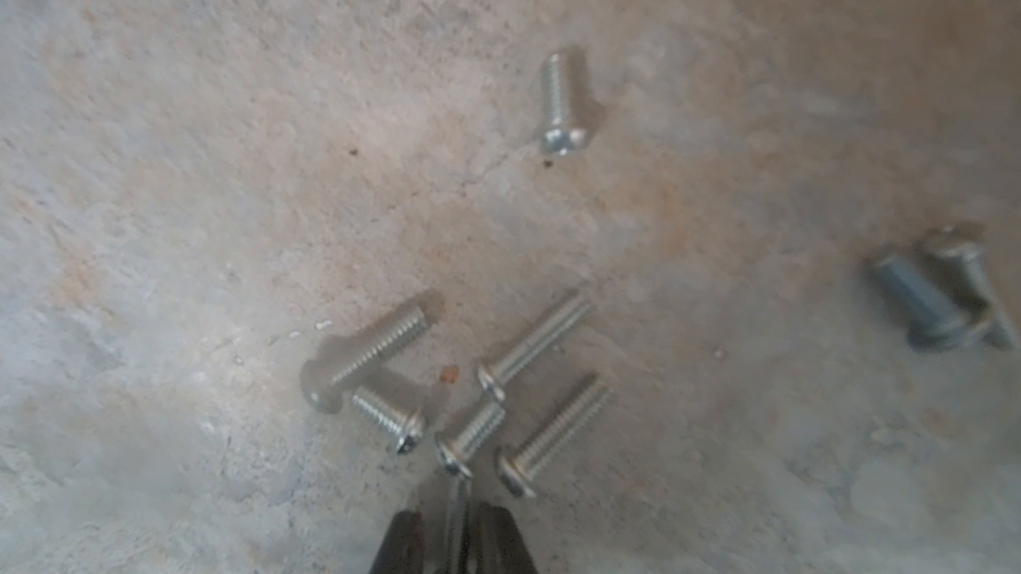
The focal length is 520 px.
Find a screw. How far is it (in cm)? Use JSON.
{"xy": [520, 464], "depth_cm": 9.0}
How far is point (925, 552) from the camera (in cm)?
9.4
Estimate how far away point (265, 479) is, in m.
0.098
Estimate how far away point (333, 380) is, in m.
0.091
